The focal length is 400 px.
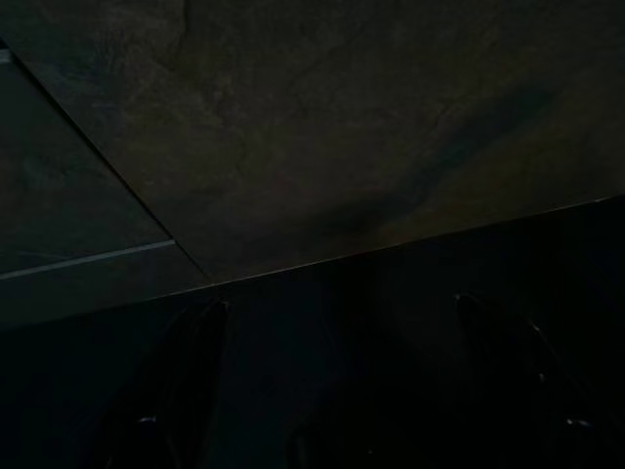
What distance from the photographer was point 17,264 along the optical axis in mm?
359

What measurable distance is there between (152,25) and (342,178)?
21.9cm

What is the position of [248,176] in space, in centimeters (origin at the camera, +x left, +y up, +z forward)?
(5.0, 4.4, 30.5)

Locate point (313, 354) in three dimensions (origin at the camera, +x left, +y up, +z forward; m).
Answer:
(-0.001, -0.222, 0.724)

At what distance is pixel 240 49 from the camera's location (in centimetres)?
18.1

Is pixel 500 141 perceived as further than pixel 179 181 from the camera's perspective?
Yes

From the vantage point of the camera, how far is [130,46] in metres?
0.165

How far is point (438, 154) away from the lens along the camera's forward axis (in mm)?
355

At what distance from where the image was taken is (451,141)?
332 mm

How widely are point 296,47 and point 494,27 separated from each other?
10.8cm

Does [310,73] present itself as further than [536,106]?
No

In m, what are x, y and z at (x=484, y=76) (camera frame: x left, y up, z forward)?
(-0.110, 0.100, 0.249)

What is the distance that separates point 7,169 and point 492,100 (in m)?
0.315

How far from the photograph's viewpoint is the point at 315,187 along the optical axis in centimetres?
35.9

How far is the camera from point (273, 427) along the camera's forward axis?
2.246ft

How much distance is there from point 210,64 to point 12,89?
8.7 cm

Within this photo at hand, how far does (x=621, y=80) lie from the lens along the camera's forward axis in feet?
0.982

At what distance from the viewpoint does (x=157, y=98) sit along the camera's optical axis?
0.197m

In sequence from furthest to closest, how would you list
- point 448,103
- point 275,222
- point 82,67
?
1. point 275,222
2. point 448,103
3. point 82,67

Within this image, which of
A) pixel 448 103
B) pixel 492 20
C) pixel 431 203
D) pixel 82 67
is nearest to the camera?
pixel 82 67

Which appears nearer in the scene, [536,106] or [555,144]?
[536,106]

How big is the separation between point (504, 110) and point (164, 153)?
252 mm

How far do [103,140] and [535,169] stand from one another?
0.466m
